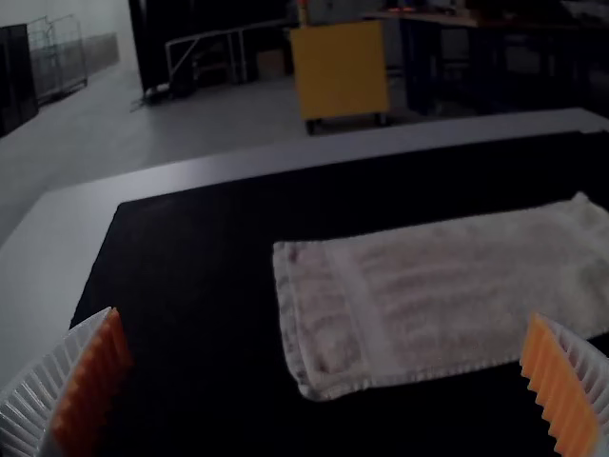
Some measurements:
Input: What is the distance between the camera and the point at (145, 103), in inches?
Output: Around 255.7 in.
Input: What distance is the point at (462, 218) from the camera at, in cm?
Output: Around 64.8 cm.
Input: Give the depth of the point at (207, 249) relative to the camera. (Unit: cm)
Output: Around 65.2 cm.
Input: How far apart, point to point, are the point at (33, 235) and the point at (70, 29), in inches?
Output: Around 296.3 in.
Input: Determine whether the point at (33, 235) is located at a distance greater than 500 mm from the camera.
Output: Yes.
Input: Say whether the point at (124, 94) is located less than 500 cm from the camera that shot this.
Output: No.
